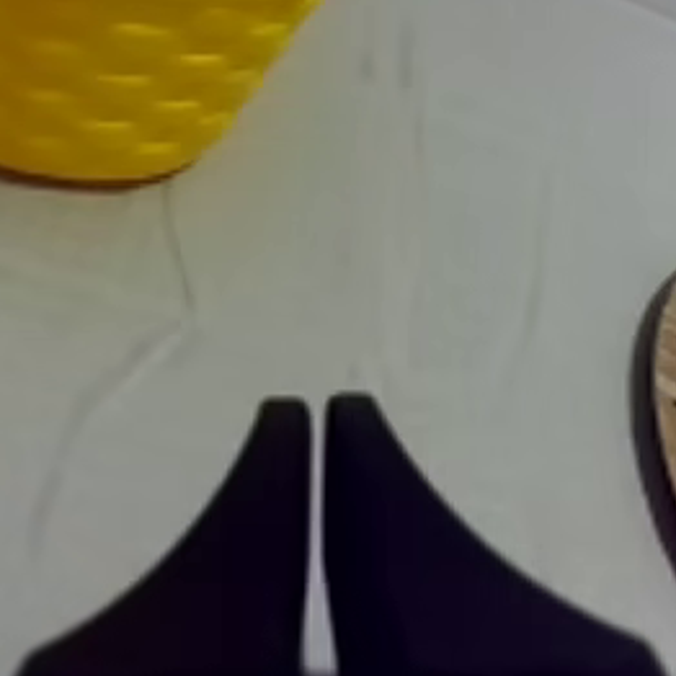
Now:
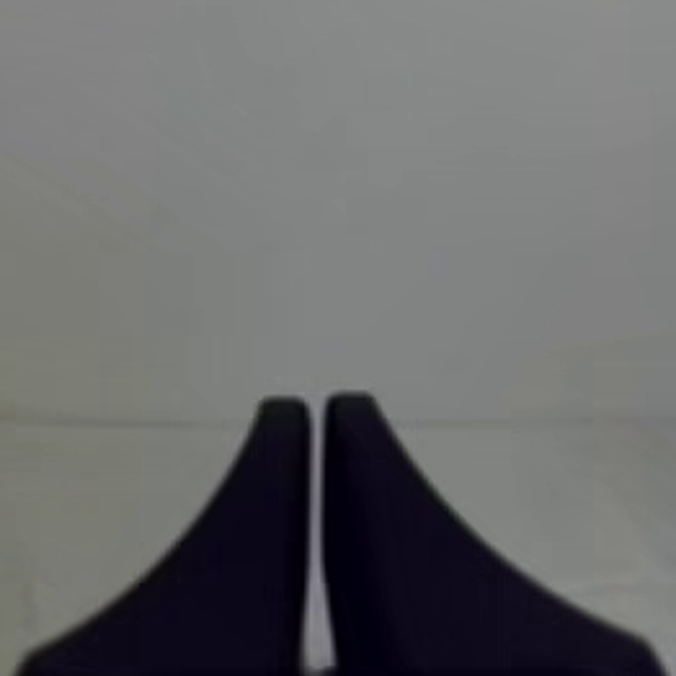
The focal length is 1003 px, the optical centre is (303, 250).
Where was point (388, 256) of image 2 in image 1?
out of view
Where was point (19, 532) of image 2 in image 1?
[402, 1]
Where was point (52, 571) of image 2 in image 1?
[436, 43]
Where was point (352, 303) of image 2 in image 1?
out of view
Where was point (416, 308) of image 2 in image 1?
out of view
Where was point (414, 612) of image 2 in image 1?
on the gripper
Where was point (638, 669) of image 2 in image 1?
on the gripper
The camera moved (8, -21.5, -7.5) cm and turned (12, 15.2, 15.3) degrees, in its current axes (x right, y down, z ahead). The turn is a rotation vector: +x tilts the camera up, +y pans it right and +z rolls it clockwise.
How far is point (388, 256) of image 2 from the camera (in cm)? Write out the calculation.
Match in image 1: out of view, so can't triangulate
Estimated depth ≈ 77.5 cm
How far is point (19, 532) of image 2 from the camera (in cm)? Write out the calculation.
Match in image 1: (402, 1)
Lens distortion: too large to triangulate
Estimated depth ≈ 66.6 cm
